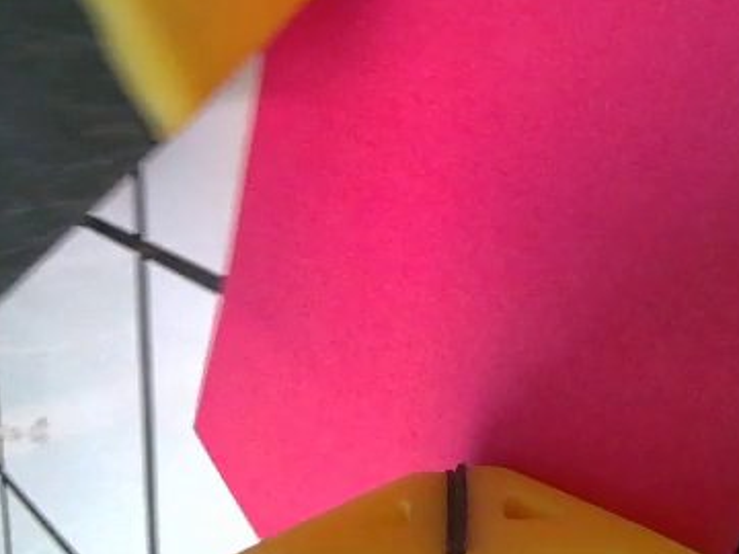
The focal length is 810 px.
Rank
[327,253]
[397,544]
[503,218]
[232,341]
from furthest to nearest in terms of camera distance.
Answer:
[232,341] > [327,253] > [503,218] > [397,544]

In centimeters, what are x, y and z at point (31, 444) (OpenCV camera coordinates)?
(-9.6, 4.8, 24.5)

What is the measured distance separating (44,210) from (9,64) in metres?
0.016

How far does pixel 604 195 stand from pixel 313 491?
7.5cm

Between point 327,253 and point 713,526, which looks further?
point 327,253

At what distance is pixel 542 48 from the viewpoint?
0.284 feet

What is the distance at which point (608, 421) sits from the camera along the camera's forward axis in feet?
0.292

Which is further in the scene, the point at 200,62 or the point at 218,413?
the point at 218,413

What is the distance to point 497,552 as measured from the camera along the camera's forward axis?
0.236ft

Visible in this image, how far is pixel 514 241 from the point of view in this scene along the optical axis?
9.5 centimetres

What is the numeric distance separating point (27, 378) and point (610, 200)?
0.654ft

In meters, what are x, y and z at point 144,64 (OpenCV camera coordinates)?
(-0.023, -0.022, 0.084)

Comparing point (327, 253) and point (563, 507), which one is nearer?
point (563, 507)

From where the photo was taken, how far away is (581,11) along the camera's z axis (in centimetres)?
8.2

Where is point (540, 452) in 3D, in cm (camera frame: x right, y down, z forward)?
(2.1, 2.1, 9.7)

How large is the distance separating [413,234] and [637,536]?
0.161 feet

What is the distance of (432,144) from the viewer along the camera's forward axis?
102mm

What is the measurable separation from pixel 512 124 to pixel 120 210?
0.108m

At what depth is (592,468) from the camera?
92 millimetres

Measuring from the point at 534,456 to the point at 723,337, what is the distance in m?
0.030

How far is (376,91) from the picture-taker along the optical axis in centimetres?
10.8

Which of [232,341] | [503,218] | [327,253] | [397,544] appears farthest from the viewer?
[232,341]

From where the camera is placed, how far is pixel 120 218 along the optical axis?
17.6cm
